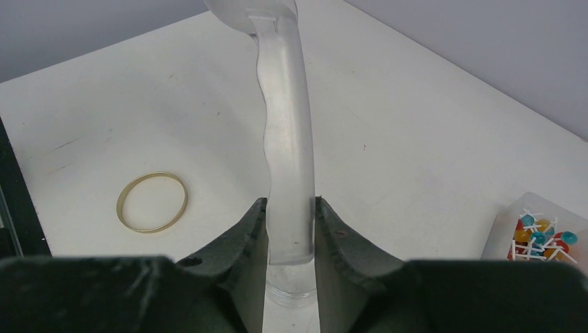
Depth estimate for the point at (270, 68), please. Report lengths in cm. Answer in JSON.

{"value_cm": 13.7}

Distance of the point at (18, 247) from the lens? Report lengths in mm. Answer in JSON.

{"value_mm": 354}

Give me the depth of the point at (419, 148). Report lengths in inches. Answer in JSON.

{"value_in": 18.0}

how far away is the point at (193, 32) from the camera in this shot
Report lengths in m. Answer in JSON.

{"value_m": 0.627}

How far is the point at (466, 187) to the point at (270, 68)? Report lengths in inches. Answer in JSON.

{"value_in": 15.0}

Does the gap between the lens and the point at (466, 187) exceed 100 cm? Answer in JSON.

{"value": false}

